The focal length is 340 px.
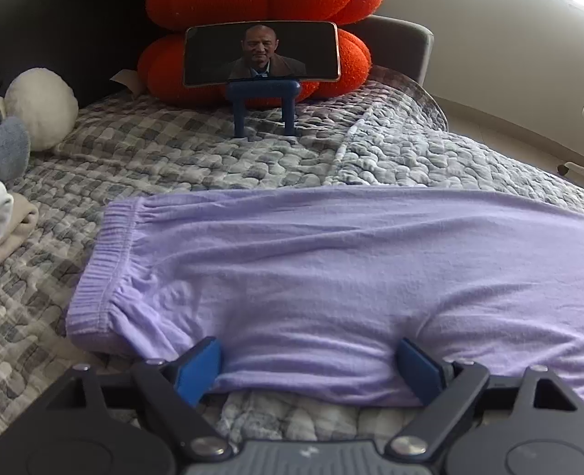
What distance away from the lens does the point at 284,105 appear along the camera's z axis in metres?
0.330

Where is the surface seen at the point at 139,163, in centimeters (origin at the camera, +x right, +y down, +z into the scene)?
(-14.6, -7.2, 30.2)

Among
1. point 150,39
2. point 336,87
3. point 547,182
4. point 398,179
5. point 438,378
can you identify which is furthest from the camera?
point 150,39

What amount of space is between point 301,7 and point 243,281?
0.371m

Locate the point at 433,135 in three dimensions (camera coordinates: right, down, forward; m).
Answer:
(0.159, -0.119, 0.356)

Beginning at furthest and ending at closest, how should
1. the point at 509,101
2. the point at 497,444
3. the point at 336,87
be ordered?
the point at 509,101, the point at 336,87, the point at 497,444

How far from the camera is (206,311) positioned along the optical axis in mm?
157

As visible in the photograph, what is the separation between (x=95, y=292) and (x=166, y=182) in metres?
0.144

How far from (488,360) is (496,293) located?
0.047 meters

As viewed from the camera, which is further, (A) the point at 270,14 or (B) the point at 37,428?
(A) the point at 270,14

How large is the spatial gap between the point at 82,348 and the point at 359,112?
400mm

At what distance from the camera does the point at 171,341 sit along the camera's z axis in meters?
0.145

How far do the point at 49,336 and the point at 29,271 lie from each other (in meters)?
0.071

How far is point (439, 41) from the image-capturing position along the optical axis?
1.652 metres

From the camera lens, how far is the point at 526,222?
0.714ft

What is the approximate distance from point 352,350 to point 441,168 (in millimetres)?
211

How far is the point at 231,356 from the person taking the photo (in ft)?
0.465

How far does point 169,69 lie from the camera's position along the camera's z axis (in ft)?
1.291

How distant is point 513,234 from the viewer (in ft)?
0.670

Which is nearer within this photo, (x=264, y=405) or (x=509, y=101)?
(x=264, y=405)

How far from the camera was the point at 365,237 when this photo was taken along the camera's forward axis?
0.631 ft

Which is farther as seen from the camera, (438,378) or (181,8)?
(181,8)

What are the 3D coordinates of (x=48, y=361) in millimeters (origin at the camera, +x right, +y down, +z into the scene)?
(-131, 62, 139)
